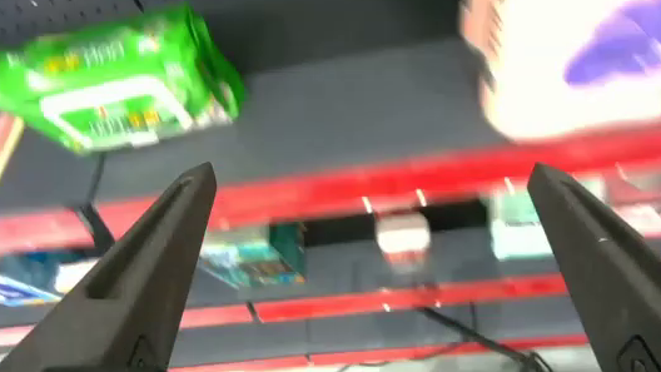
The longest side of the green wipes pack is approximately 7.9in.
From the image, the width of the green wipes pack is estimated at 4.4in.
